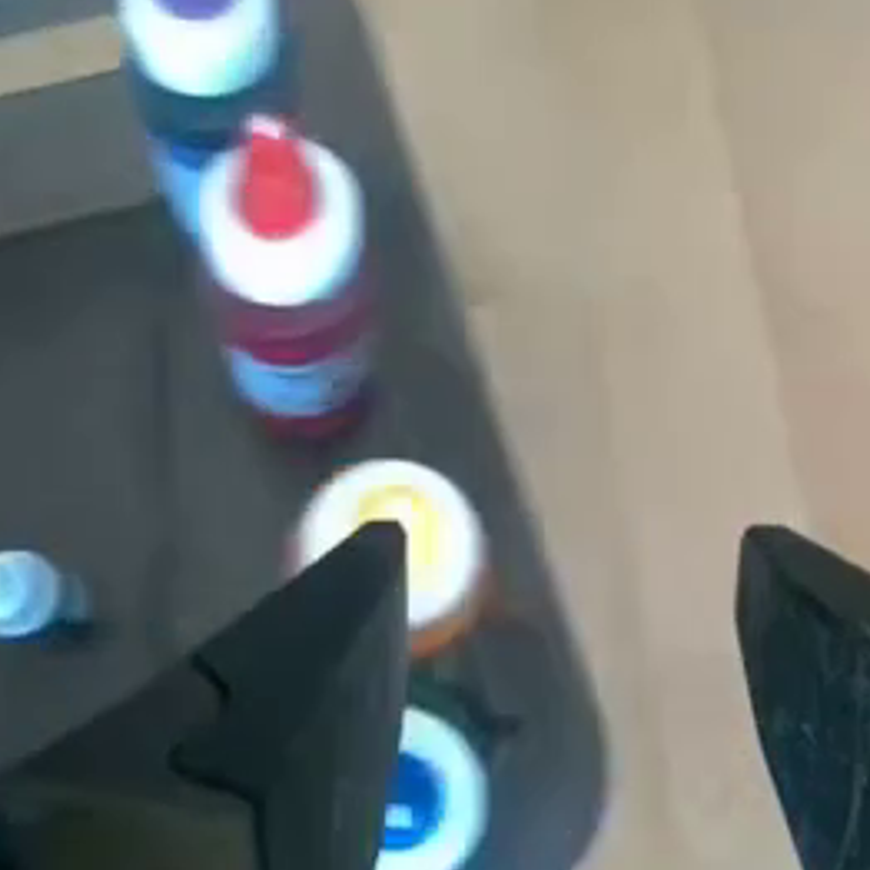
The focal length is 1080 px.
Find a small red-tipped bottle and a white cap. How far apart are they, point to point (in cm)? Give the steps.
Small red-tipped bottle: pixel (283, 240), depth ≈ 19.4 cm
White cap: pixel (11, 579), depth ≈ 22.1 cm
Difference across the image ≈ 8.9 cm
Depth difference = 22.1 - 19.4 = 2.7 cm
Straight-line distance = √(difference across the image² + depth difference²) = √(8.9² + 2.7²) = 9.3 cm
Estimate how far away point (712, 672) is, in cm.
26.8
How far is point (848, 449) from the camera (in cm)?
28.7
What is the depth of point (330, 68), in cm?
23.7
